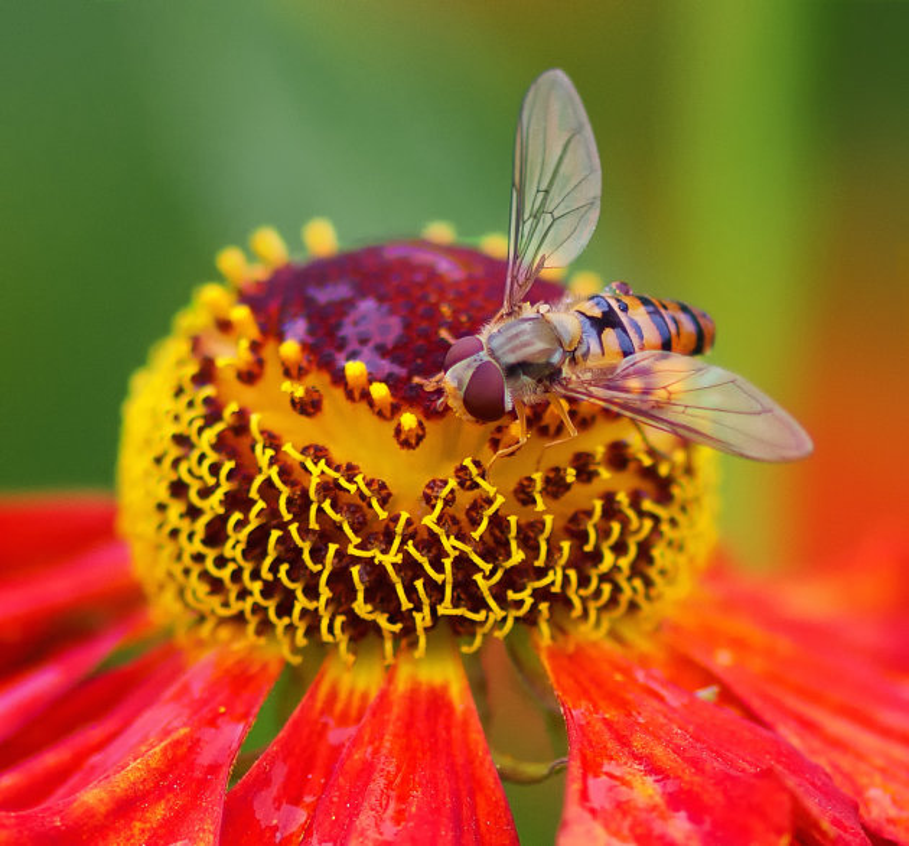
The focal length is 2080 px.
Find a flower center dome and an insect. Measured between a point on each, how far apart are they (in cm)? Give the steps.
Flower center dome: at (383, 471), depth ≈ 6.8 cm
Insect: at (600, 324), depth ≈ 6.9 cm
Offset in the image plane ≈ 0.9 cm
Depth offset = 6.9 - 6.8 = 0.1 cm
Total distance = sqrt(offset in the image plane^2 + depth offset^2) = sqrt(0.9^2 + 0.1^2) = 0.9 cm
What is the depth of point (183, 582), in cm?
7.2
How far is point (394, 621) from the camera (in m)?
0.07
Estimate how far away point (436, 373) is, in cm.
6.8
